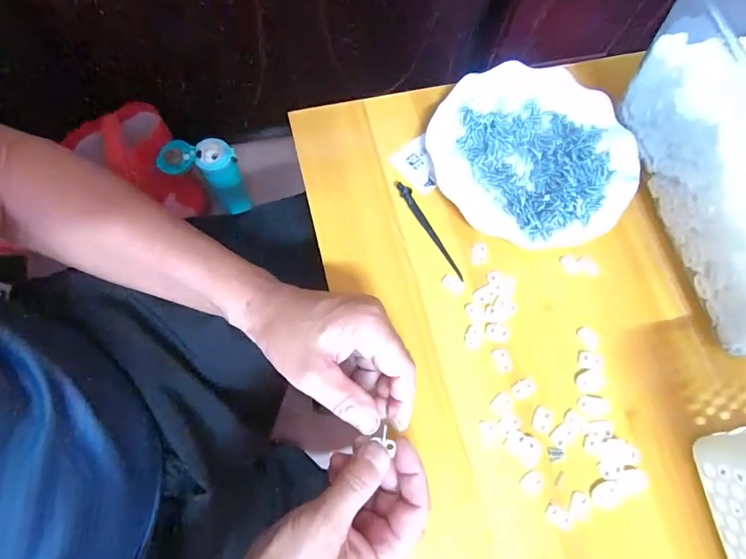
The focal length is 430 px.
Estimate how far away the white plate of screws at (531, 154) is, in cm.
39.4
